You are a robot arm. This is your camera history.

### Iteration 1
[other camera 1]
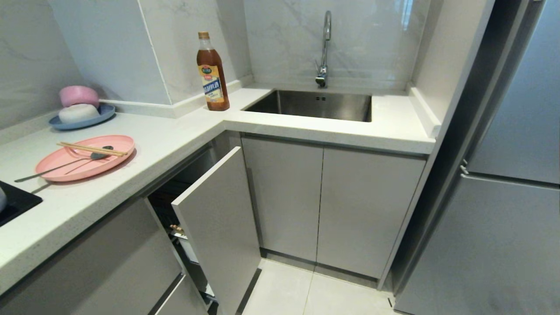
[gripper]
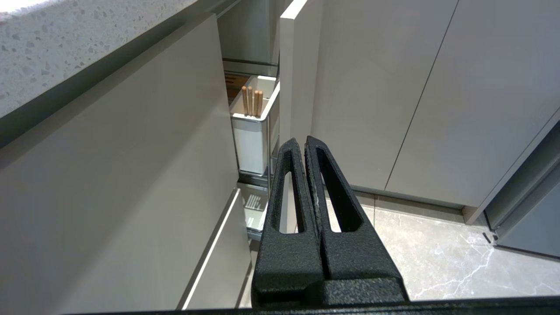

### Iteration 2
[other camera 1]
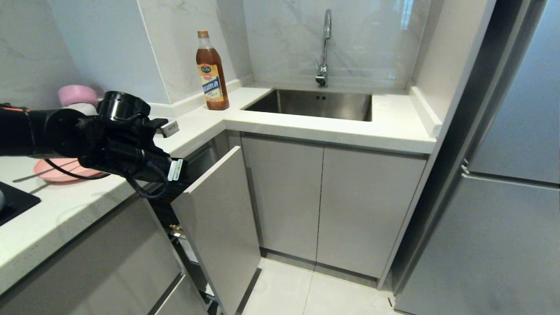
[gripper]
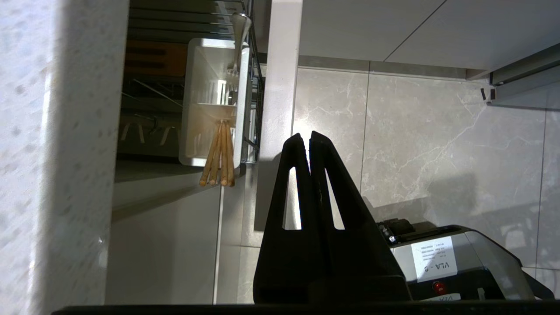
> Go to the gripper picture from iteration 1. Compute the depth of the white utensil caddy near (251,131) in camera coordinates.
I'd say 54.6 cm.
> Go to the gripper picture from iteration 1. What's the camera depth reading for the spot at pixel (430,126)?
Approximately 79.9 cm.

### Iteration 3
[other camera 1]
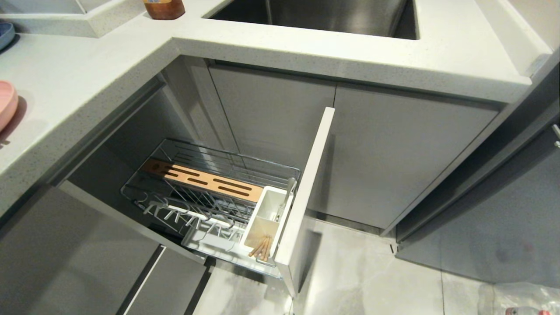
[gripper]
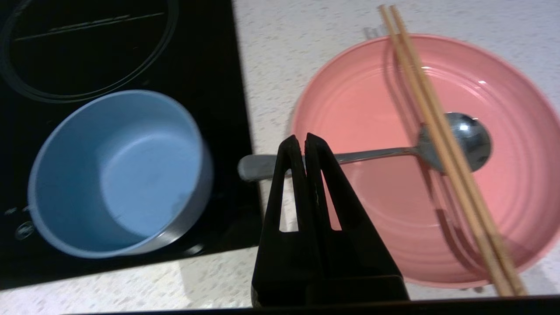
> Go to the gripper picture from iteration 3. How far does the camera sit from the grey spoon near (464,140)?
Approximately 22.4 cm.
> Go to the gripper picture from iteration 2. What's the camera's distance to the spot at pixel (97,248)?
It's roughly 11.5 cm from the lens.
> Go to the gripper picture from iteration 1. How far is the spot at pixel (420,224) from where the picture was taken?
Maybe 101.8 cm.
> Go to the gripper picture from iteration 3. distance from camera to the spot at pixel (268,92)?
27.3 cm.
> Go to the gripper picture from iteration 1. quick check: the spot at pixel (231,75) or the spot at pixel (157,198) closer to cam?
Looks like the spot at pixel (157,198).
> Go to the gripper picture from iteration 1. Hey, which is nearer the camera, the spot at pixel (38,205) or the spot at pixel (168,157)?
The spot at pixel (38,205).
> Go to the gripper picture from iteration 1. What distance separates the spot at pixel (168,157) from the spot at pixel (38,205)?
13.9 cm or so.
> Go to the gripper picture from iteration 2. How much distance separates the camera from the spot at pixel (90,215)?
11.0 cm from the camera.
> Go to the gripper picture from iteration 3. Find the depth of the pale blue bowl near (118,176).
The pale blue bowl near (118,176) sits about 24.8 cm away.
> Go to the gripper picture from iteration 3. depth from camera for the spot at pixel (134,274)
Looks like 23.1 cm.
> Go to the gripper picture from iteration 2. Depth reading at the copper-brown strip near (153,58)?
Estimated at 36.8 cm.
